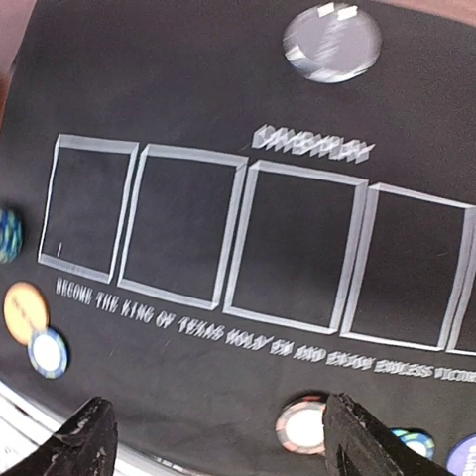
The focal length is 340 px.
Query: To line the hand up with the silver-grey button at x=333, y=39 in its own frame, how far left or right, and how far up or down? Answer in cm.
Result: 7.9 cm to the right and 13.2 cm up
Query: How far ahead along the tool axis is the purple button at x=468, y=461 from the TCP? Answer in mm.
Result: 17 mm
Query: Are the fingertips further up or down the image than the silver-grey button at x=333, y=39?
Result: down
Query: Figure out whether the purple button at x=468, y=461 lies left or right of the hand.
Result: right
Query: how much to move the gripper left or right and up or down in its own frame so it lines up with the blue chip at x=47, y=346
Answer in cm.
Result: 13.4 cm to the left and 8.8 cm down
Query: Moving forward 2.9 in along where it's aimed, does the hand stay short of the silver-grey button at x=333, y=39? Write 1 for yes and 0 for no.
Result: 1
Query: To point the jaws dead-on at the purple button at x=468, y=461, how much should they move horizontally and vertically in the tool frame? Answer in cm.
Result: 18.5 cm to the right and 12.8 cm down
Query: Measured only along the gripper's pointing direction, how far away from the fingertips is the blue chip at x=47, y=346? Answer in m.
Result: 0.118 m
